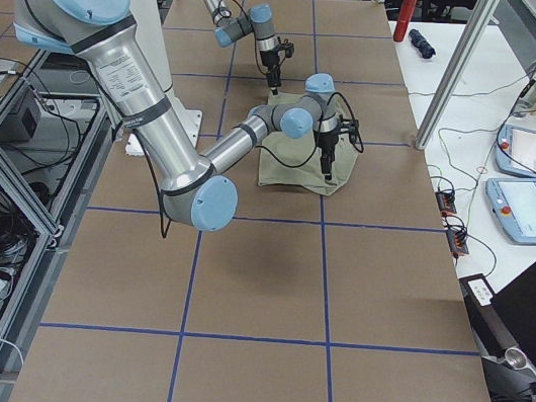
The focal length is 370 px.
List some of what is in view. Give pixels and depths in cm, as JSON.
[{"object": "red cylinder bottle", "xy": [408, 8], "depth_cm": 195.2}, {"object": "black laptop computer", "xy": [535, 314], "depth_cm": 89.0}, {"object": "aluminium frame post", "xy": [485, 9], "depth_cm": 101.7}, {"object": "dark blue folded cloth", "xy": [422, 44], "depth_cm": 202.6}, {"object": "aluminium frame rail structure", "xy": [6, 188], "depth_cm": 176.1}]
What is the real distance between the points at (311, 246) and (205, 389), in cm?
52.8
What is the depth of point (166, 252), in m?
1.172
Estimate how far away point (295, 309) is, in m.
1.067
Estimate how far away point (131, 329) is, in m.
1.031
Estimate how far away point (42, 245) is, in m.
2.056
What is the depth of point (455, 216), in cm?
138.0
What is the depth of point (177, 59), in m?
1.791
